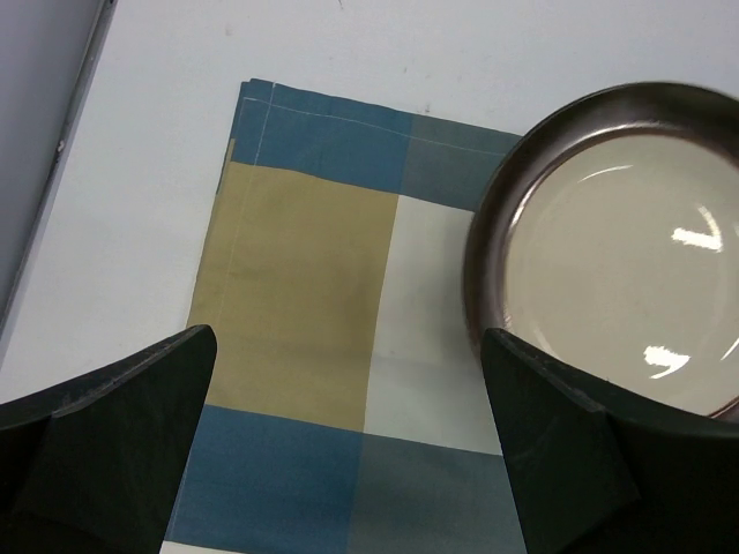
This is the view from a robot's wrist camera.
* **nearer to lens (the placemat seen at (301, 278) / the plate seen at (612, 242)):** plate
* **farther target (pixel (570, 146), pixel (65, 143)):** pixel (65, 143)
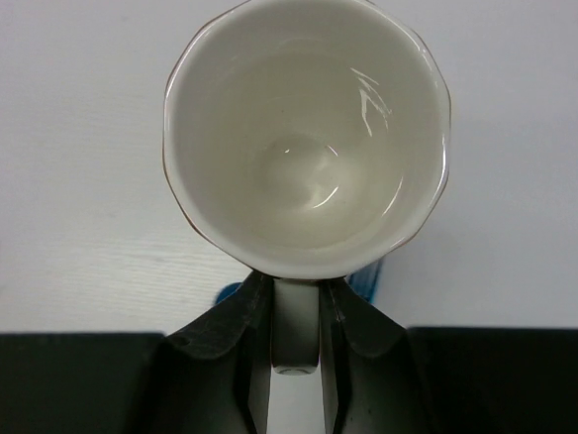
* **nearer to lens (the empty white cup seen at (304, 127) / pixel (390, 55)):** pixel (390, 55)
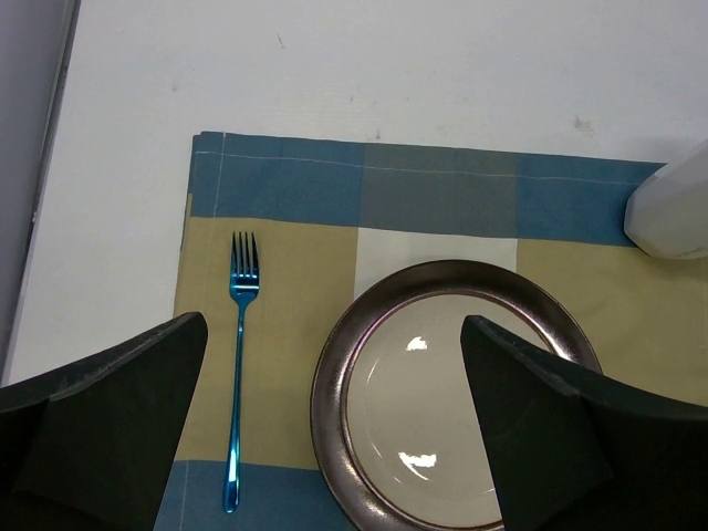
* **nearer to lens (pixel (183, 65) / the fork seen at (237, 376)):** fork seen at (237, 376)
